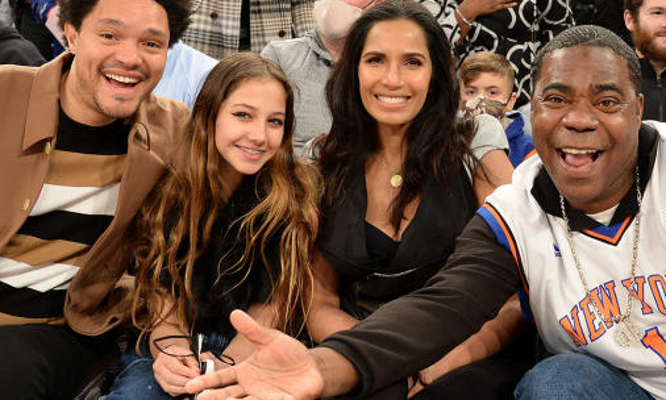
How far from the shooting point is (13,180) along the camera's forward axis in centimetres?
283

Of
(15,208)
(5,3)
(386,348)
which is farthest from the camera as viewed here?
(5,3)

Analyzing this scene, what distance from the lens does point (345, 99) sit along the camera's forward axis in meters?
2.96

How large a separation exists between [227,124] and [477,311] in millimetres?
858

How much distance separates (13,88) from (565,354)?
1.55 metres

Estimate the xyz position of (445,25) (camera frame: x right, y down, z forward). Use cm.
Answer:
(45, -69, 433)

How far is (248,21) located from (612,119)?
3091 millimetres

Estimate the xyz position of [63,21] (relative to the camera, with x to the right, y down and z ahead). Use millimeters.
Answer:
(-706, -468, 3012)

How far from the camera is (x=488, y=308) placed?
93.6 inches

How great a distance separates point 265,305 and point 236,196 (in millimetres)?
299

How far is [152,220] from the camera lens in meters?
2.80

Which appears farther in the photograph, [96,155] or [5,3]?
[5,3]

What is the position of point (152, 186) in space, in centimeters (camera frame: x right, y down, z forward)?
(-46, -3, 283)

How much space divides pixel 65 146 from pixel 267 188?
54 centimetres

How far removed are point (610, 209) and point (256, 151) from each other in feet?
3.02

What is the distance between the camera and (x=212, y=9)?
5052 millimetres

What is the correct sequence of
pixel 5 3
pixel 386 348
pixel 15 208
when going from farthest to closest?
pixel 5 3
pixel 15 208
pixel 386 348

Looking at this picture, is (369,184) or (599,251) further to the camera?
(369,184)

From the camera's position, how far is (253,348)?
8.90 ft

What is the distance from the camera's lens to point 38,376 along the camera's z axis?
2613 millimetres

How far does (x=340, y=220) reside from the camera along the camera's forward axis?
2828 mm

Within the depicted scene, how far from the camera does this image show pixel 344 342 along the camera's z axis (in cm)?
217

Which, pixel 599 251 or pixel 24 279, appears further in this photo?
pixel 24 279
